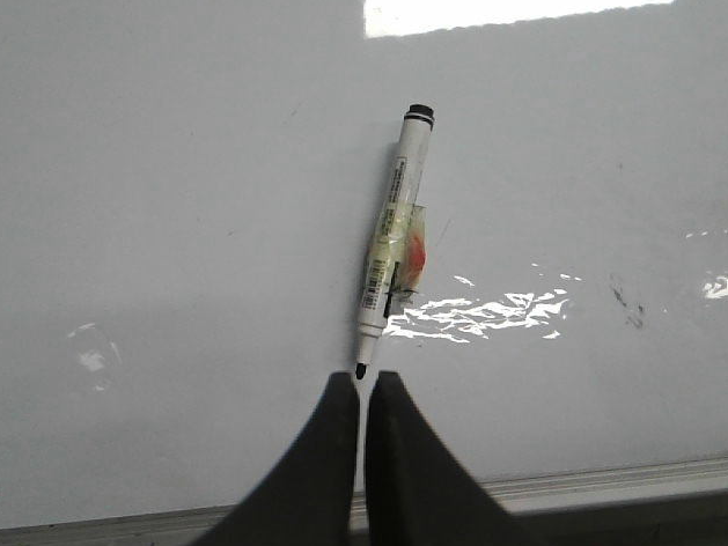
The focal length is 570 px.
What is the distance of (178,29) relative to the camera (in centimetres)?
30.1

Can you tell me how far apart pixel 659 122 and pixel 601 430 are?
16.9cm

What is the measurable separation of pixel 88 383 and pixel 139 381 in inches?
0.95

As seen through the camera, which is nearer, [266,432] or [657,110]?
[266,432]

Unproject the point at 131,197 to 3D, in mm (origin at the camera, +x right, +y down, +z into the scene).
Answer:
(-119, -39, 292)

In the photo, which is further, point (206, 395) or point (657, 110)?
point (657, 110)

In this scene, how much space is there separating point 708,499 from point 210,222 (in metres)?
0.29

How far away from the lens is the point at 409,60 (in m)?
0.31

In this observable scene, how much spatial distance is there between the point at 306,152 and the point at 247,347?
4.17 inches

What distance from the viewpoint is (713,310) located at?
0.31m

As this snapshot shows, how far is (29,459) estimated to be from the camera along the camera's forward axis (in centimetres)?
27.9

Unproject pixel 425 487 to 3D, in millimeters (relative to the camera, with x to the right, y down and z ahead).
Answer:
(8, 28, 75)

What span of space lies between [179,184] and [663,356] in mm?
267

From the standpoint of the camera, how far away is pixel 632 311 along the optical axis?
0.996ft

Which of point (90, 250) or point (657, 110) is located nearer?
point (90, 250)

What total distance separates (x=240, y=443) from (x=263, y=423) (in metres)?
0.01

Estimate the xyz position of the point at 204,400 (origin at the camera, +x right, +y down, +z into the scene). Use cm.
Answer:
(-7.9, 6.3, 28.6)

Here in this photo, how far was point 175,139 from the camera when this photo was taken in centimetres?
29.6

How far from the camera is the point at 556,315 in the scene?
301 millimetres

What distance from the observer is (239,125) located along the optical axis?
29.9 centimetres

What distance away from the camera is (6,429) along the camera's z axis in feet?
0.92
